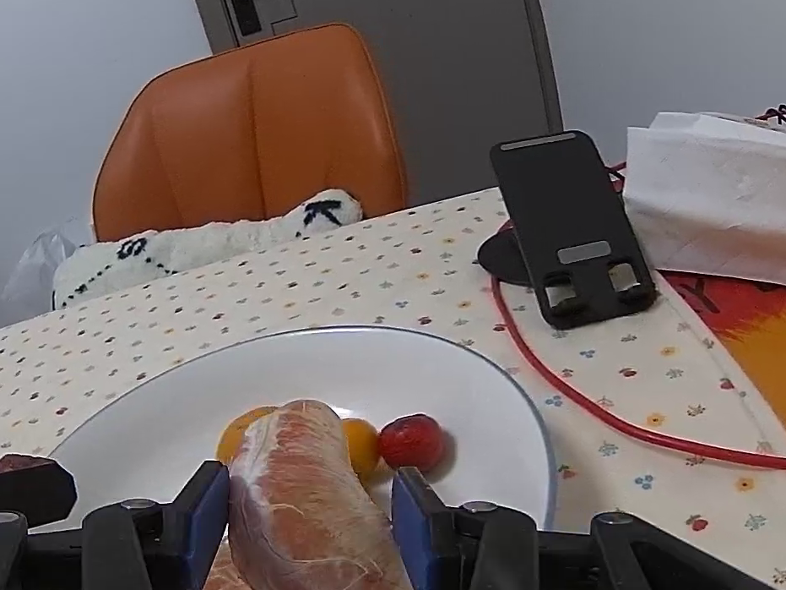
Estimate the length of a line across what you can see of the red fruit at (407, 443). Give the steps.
Real span: about 2.4 cm
Endpoints: (379, 443), (446, 443)
Apparent span = 446 - 379 = 67 px
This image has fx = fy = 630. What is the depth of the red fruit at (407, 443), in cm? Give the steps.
Depth = focal length * real span / apparent span = 630 * 2.4 / 67 = 22.6 cm
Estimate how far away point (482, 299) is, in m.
0.348
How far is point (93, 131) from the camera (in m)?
1.619
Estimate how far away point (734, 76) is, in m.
0.781
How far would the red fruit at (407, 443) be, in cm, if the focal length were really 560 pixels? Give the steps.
Depth = focal length * real span / apparent span = 560 * 2.4 / 67 = 20.1 cm
